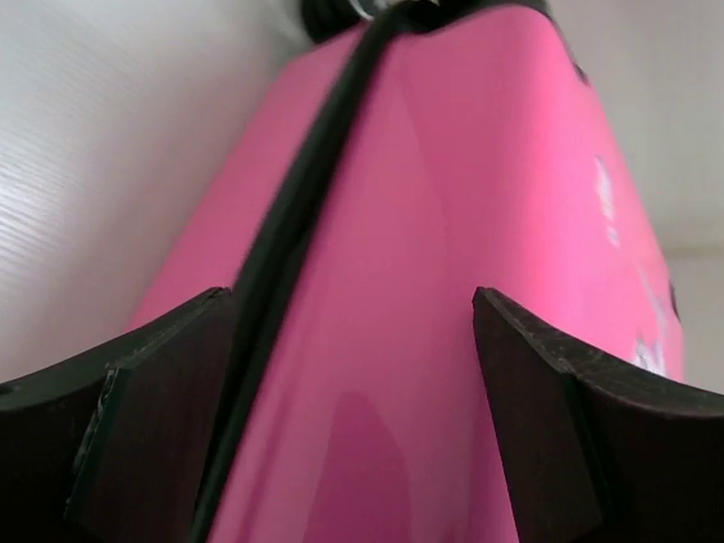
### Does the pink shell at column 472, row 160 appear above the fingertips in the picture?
yes

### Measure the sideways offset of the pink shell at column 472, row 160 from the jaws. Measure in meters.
0.042 right

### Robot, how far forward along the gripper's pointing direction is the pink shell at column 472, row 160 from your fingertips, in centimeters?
5.5

